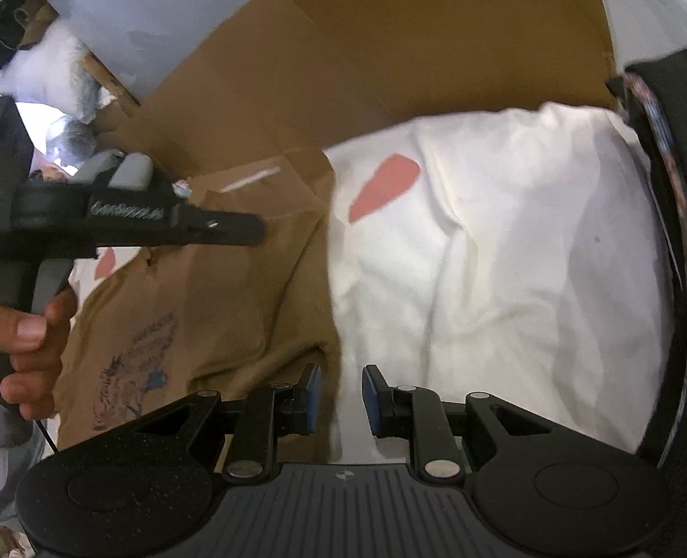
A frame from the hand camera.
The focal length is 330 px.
Operator: In this picture, how far from the camera is pixel (165, 316)?
Robot: 0.341 m.
Operator: Depth estimate for pixel (429, 295), please.
Robot: 0.199 m.
Operator: How big is the depth gap between pixel (175, 378) and pixel (77, 251)?
Robot: 0.145 m.
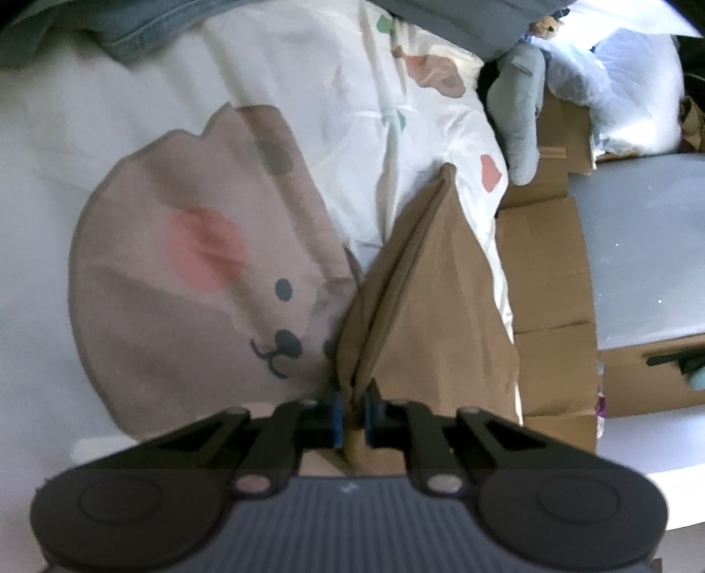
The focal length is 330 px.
Operator: In this picture, how far from the camera is pixel (576, 208)?
Robot: 0.573 m.
Operator: Depth estimate for pixel (548, 363), please.
Robot: 0.646 m.
Operator: How big is the depth gap between pixel (184, 218) and pixel (425, 456)?
Robot: 0.046 m.
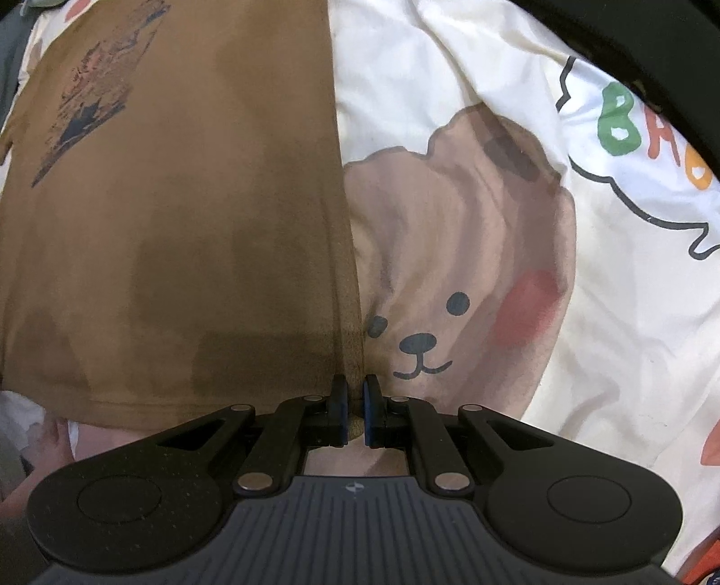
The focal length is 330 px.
Operator: In this picture, how far from the camera is pixel (362, 338)?
Robot: 0.147 m.
Operator: Depth estimate for pixel (87, 340), please.
Robot: 0.181 m.
Operator: How big is the depth gap between pixel (603, 402) and pixel (327, 410)?
Robot: 0.025 m.
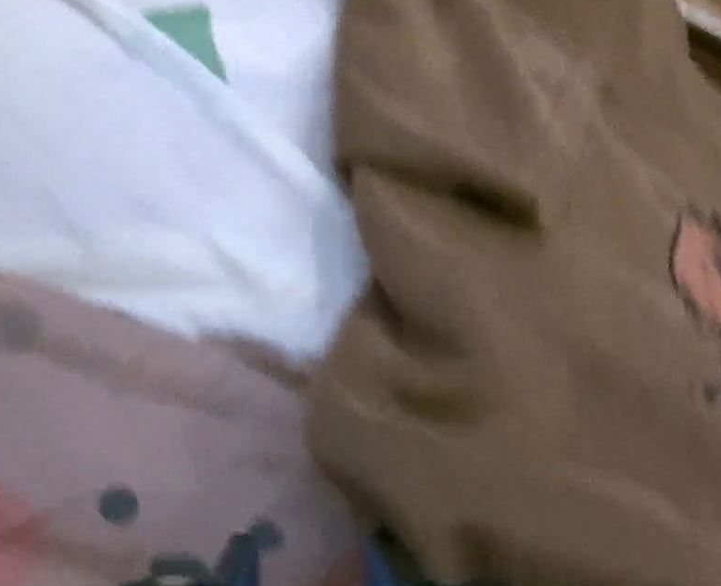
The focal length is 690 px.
Operator: In this picture, how far from the camera is pixel (543, 28)?
Robot: 0.360 m.
Operator: Depth estimate for pixel (183, 119), please.
Robot: 0.267 m.
